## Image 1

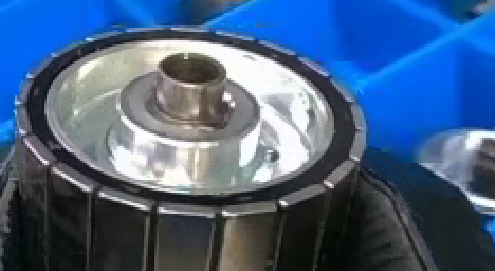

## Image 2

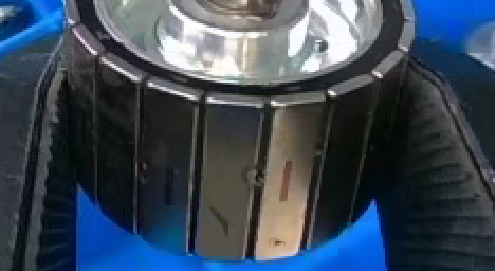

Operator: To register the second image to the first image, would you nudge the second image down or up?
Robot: down
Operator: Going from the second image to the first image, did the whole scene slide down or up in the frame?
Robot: down
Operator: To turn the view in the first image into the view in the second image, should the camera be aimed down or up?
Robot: down
